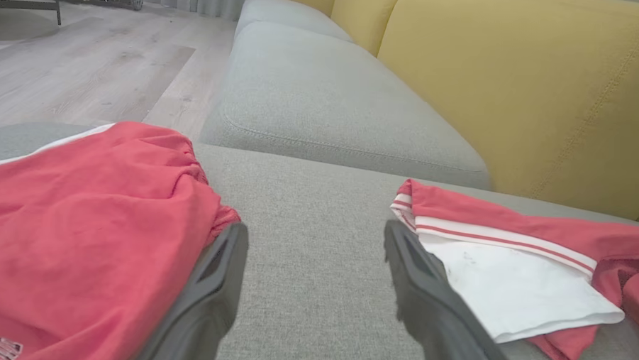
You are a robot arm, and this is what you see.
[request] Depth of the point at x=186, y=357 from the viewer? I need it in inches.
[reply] 2.4in.
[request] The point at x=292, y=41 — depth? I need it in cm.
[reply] 112.5cm.
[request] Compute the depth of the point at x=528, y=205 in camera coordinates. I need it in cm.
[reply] 47.7cm.
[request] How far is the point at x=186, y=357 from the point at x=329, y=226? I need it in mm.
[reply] 249mm.
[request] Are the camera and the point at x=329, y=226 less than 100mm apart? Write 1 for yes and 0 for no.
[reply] 0
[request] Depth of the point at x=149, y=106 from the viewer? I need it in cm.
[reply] 133.0cm.
